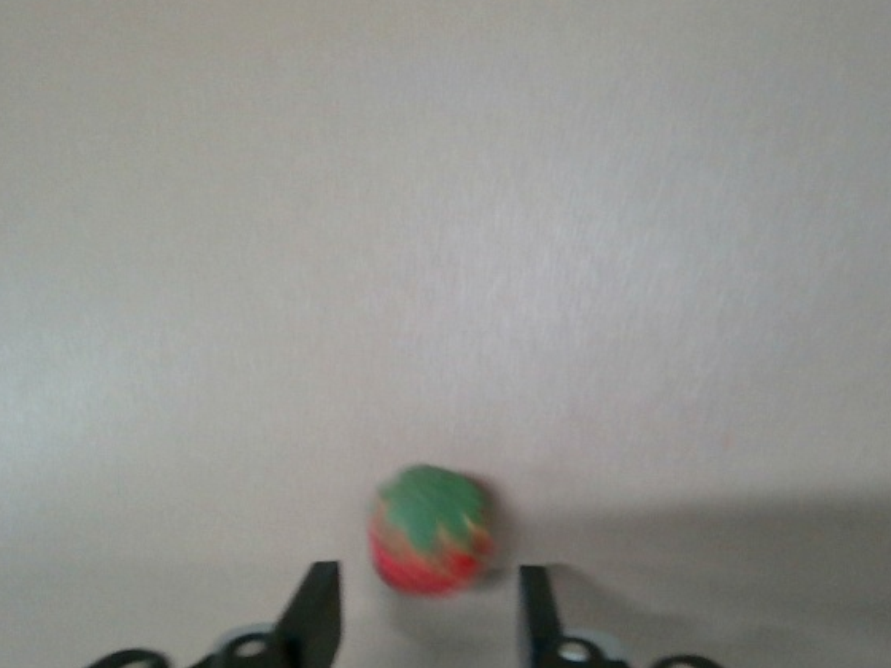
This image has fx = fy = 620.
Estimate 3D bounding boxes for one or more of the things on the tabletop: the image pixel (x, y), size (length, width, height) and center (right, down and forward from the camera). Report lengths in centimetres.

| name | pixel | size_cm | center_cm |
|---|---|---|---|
| red toy strawberry | [430, 533] | [3.3, 3.2, 1.6] | [-0.3, 5.4, 17.0] |

